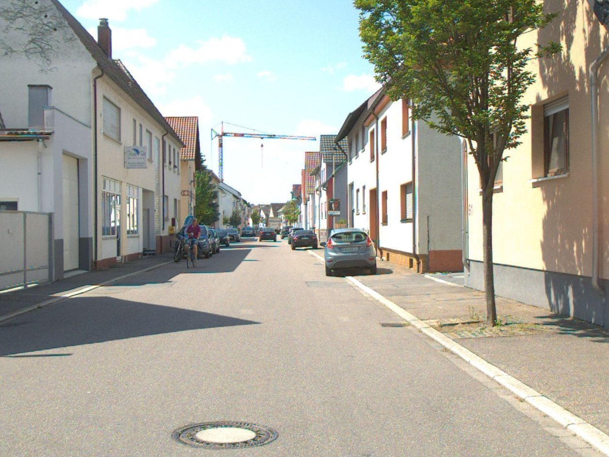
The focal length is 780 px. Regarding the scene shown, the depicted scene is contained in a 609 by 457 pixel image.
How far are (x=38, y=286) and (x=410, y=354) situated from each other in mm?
14233

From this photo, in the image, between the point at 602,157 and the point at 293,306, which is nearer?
the point at 602,157

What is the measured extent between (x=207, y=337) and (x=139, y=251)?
27.3 m

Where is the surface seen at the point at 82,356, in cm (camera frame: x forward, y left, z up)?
(943, 270, -148)

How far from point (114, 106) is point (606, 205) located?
24.4 m

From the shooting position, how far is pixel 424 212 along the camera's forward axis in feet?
79.5

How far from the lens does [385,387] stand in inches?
300

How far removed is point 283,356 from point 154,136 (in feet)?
112

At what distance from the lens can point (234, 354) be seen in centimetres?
945

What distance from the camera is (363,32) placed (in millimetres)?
11171

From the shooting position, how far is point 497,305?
48.0 ft

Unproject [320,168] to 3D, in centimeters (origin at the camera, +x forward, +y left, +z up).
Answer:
(7541, -153, 552)

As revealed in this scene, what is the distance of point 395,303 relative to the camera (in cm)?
1598

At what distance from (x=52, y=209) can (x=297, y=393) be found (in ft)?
54.8

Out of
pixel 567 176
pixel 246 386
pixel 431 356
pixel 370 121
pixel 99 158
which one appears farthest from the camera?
pixel 370 121

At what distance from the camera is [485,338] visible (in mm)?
10665

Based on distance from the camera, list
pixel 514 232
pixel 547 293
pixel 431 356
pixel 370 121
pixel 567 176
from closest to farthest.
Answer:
pixel 431 356
pixel 567 176
pixel 547 293
pixel 514 232
pixel 370 121

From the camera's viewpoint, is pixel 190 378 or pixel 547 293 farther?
pixel 547 293

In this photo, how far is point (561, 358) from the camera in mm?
8950

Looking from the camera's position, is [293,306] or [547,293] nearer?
[547,293]

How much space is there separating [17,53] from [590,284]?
72.5ft

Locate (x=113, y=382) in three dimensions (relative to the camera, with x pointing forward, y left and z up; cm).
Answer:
(770, 189, -146)

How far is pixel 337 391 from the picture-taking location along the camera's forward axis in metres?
7.45
